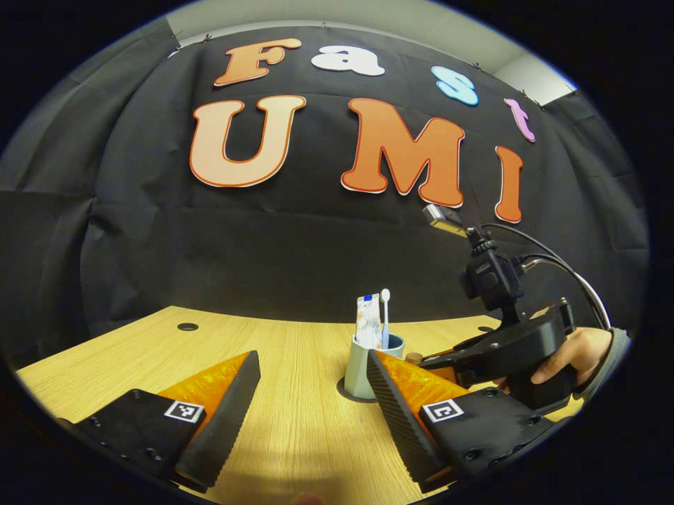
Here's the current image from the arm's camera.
What depth would a depth sensor at the camera report for the spot at x=430, y=150? Reply in plain English.

The distance between the lens and the spot at x=430, y=150 is 551 millimetres.

Find the depth of the desktop at x=283, y=351. Reply in plain English.

The estimated depth of the desktop at x=283, y=351 from the camera is 462 millimetres.

Which one's further back, the spot at x=272, y=113 or the spot at x=287, y=318? Reply in plain English.

In terms of distance to the camera, between the spot at x=272, y=113 and the spot at x=287, y=318 the larger belongs to the spot at x=287, y=318.

Distance from camera: which is greater, the spot at x=425, y=280 or the spot at x=297, y=118? Reply in plain English.

When the spot at x=425, y=280 and the spot at x=297, y=118 are compared by camera distance, the farther is the spot at x=425, y=280.

